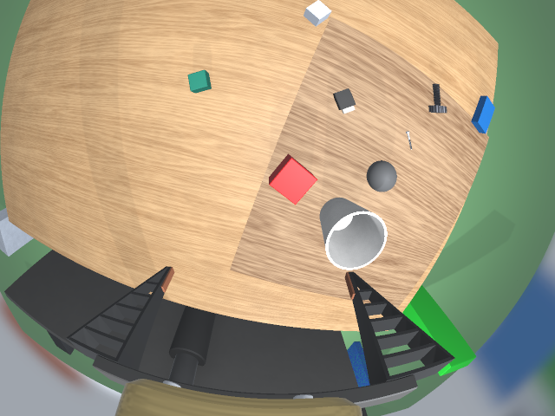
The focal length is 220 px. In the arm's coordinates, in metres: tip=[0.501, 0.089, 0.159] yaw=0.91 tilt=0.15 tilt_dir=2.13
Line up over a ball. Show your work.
Ball: at (381, 176)
Going straight down, the gripper lands at: (262, 182)
Error right in the picture ≈ 0.146 m
Error up in the picture ≈ 0.020 m
Picture right, in the arm's axes = (cos(yaw), sin(yaw)) = (cos(0.91), sin(0.91)) = (0.614, 0.790)
Picture up, in the arm's axes = (-sin(yaw), cos(yaw)) = (-0.790, 0.614)
Move = error right × picture right + error up × picture up = 0.146 × (0.614, 0.790) + 0.020 × (-0.790, 0.614) = (0.074, 0.128) m
Goal = tip + move = (0.501, 0.089) + (0.074, 0.128) = (0.575, 0.217) m
Length of the move = √(0.074² + 0.128²) = 0.148 m
Lined up before moving (within 0.02 m)? 0.148 ≥ 0.02, so no
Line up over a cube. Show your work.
Cube: at (291, 179)
Going straight down, the gripper lands at: (262, 182)
Error right in the picture ≈ 0.034 m
Error up in the picture ≈ 0.012 m
Picture right, in the arm's axes = (cos(yaw), sin(yaw)) = (cos(0.91), sin(0.91)) = (0.614, 0.790)
Picture up, in the arm's axes = (-sin(yaw), cos(yaw)) = (-0.790, 0.614)
Move = error right × picture right + error up × picture up = 0.034 × (0.614, 0.790) + 0.012 × (-0.790, 0.614) = (0.011, 0.034) m
Goal = tip + move = (0.501, 0.089) + (0.011, 0.034) = (0.512, 0.123) m
Length of the move = √(0.011² + 0.034²) = 0.036 m
Lined up before moving (within 0.02 m)? 0.036 ≥ 0.02, so no
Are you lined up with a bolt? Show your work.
Bolt: at (437, 101)
Going straight down, the gripper lands at: (262, 182)
Error right in the picture ≈ 0.247 m
Error up in the picture ≈ 0.132 m
Picture right, in the arm's axes = (cos(yaw), sin(yaw)) = (cos(0.91), sin(0.91)) = (0.614, 0.790)
Picture up, in the arm's axes = (-sin(yaw), cos(yaw)) = (-0.790, 0.614)
Move = error right × picture right + error up × picture up = 0.247 × (0.614, 0.790) + 0.132 × (-0.790, 0.614) = (0.047, 0.276) m
Goal = tip + move = (0.501, 0.089) + (0.047, 0.276) = (0.548, 0.365) m
Length of the move = √(0.047² + 0.276²) = 0.280 m
Lined up (within 0.02 m)? 0.280 ≥ 0.02, so no
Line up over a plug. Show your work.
Plug: at (344, 100)
Going straight down, the gripper lands at: (262, 182)
Error right in the picture ≈ 0.101 m
Error up in the picture ≈ 0.109 m
Picture right, in the arm's axes = (cos(yaw), sin(yaw)) = (cos(0.91), sin(0.91)) = (0.614, 0.790)
Picture up, in the arm's axes = (-sin(yaw), cos(yaw)) = (-0.790, 0.614)
Move = error right × picture right + error up × picture up = 0.101 × (0.614, 0.790) + 0.109 × (-0.790, 0.614) = (-0.024, 0.147) m
Goal = tip + move = (0.501, 0.089) + (-0.024, 0.147) = (0.477, 0.236) m
Length of the move = √((-0.024)² + 0.147²) = 0.149 m
Lined up before moving (within 0.02 m)? 0.149 ≥ 0.02, so no
